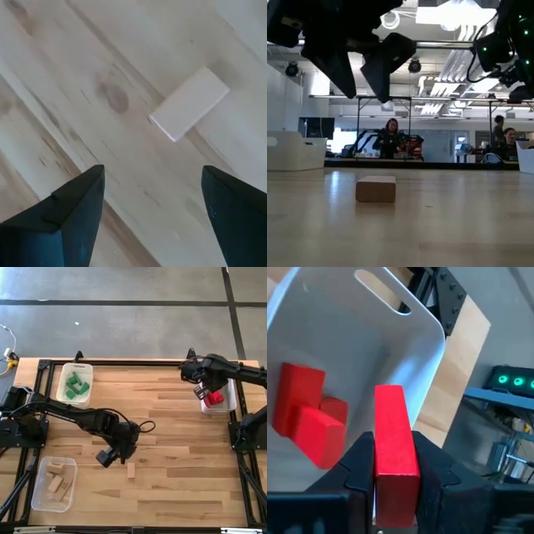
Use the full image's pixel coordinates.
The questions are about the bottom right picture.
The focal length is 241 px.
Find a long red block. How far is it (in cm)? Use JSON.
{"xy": [392, 415], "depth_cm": 10.2}
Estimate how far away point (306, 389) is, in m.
0.20
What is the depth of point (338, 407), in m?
0.23
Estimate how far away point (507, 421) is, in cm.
203.5
